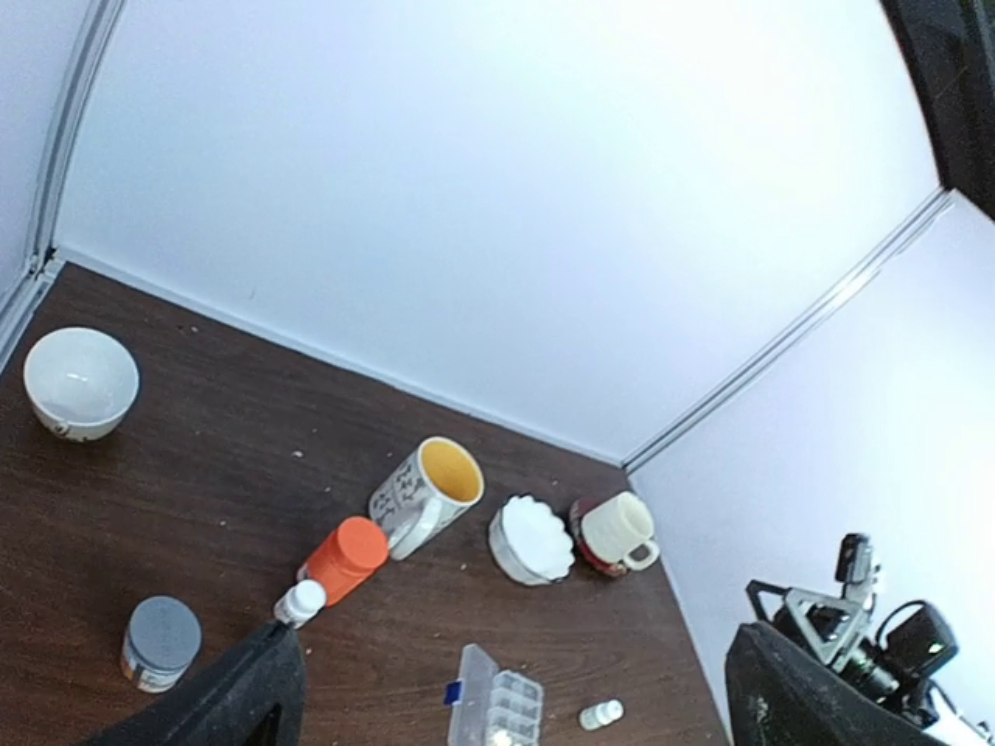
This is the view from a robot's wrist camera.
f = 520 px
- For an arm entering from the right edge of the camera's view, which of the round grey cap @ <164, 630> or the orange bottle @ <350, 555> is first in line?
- the orange bottle
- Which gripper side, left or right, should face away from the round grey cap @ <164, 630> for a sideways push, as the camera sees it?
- right
